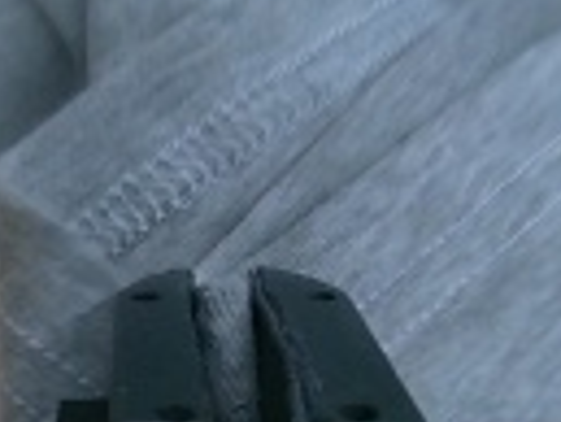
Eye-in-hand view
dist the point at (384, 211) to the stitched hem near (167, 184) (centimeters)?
2.8 cm
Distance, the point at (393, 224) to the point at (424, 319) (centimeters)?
1.2 cm
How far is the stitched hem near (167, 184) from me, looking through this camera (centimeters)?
10.6 cm
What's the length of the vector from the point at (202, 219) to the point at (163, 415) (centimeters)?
3.5 cm
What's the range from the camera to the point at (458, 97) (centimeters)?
13.5 cm
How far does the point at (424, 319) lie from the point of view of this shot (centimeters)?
11.2 cm
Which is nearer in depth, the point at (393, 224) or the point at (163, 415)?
the point at (163, 415)
